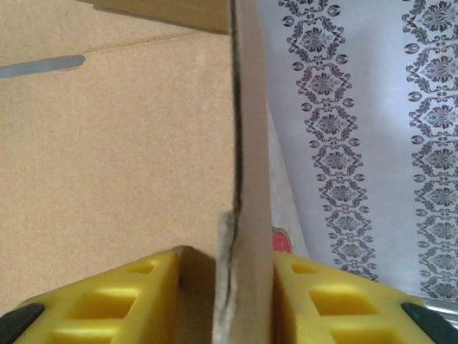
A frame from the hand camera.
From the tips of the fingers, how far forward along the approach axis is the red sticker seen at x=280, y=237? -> Something like 22.5 cm.
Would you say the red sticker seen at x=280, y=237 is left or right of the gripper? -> right
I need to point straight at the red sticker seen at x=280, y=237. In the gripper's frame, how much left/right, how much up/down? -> It's 6.5 cm to the right and 19.1 cm down.
